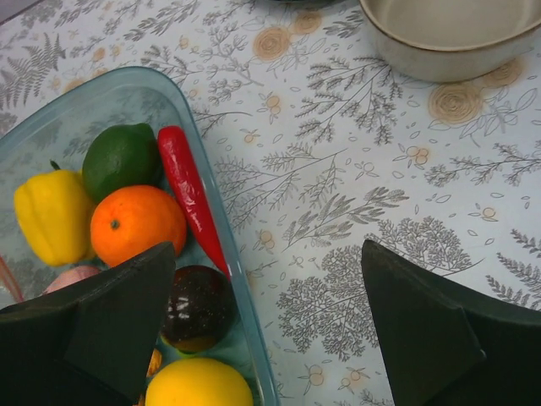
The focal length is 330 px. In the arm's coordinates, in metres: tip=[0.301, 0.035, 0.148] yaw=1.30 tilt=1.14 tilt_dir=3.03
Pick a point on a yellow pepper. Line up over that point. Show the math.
Yellow pepper: pixel (53, 205)
Where the gripper would land: (324, 267)
Gap right in the image ≈ -0.228 m
Gap up in the image ≈ 0.055 m
Image right, in the arm's axes = (cos(yaw), sin(yaw)) = (cos(1.30), sin(1.30)) = (0.267, 0.964)
Image up, in the arm's axes = (-sin(yaw), cos(yaw)) = (-0.964, 0.267)
Move = gap right × image right + gap up × image up = -0.228 × (0.267, 0.964) + 0.055 × (-0.964, 0.267) = (-0.114, -0.205) m
New position = tip + move = (0.301, 0.035) + (-0.114, -0.205) = (0.187, -0.170) m
Length of the move = √((-0.114)² + (-0.205)²) = 0.235 m
Lined up to begin with (within 0.02 m)? 0.235 ≥ 0.02, so no
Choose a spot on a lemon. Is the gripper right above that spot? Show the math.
Lemon: pixel (192, 381)
Where the gripper would land: (324, 267)
Gap right in the image ≈ -0.085 m
Gap up in the image ≈ -0.081 m
Image right, in the arm's axes = (cos(yaw), sin(yaw)) = (cos(1.30), sin(1.30)) = (0.267, 0.964)
Image up, in the arm's axes = (-sin(yaw), cos(yaw)) = (-0.964, 0.267)
Move = gap right × image right + gap up × image up = -0.085 × (0.267, 0.964) + (-0.081) × (-0.964, 0.267) = (0.055, -0.104) m
New position = tip + move = (0.301, 0.035) + (0.055, -0.104) = (0.356, -0.069) m
Length of the move = √(0.055² + (-0.104)²) = 0.118 m
Lined up (within 0.02 m)? 0.118 ≥ 0.02, so no
